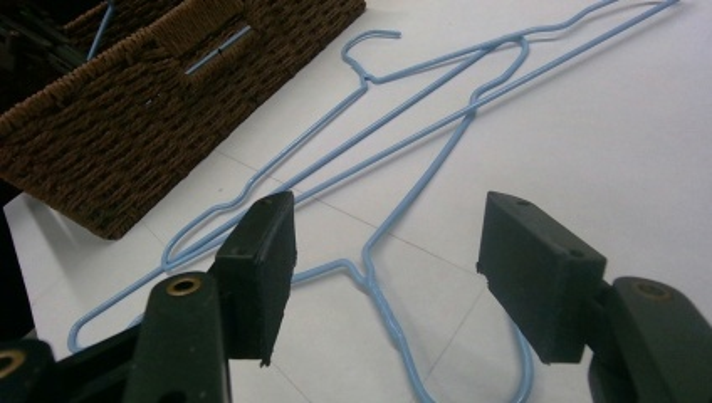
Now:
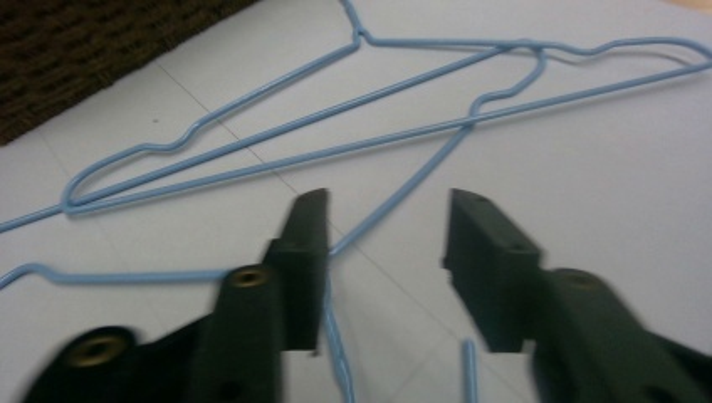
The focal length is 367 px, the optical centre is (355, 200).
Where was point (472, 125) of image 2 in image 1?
[474, 112]
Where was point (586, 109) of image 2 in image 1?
[576, 69]
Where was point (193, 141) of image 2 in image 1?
[250, 195]
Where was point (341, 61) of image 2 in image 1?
[354, 103]
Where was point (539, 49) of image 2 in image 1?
[520, 38]
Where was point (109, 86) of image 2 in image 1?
[185, 176]
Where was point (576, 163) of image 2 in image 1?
[577, 113]
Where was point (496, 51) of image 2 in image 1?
[482, 53]
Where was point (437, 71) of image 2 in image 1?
[434, 83]
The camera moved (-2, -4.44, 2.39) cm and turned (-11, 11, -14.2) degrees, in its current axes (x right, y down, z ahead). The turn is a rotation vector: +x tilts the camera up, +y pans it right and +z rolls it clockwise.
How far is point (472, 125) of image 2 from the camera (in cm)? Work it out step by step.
Same point in image 1: (474, 112)
Lens distortion: small
Without the rotation = (474, 112) rotated by (11, -11, 14.2) degrees = (431, 64)
Disparity in y = 64 - 125 = -61 px
Pixels from centre = 64 - 200 = -136 px
Depth = (focal length · move down - pixels from centre · move ahead) / disparity = (367 · (-4.44) - (-136) · 2.39) / (-61) = (-1629.48 - (-325.04)) / (-61) = -1304.44 / (-61) = 21.4 cm
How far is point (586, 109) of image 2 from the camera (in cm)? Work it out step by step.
Same point in image 1: (576, 69)
Lens distortion: small
Without the rotation = (576, 69) rotated by (11, -11, 14.2) degrees = (533, 52)
Disparity in y = 52 - 109 = -57 px
Pixels from centre = 52 - 200 = -148 px
Depth = (focal length · move down - pixels from centre · move ahead) / disparity = (367 · (-4.44) - (-148) · 2.39) / (-57) = (-1629.48 - (-353.72)) / (-57) = -1275.76 / (-57) = 22.4 cm
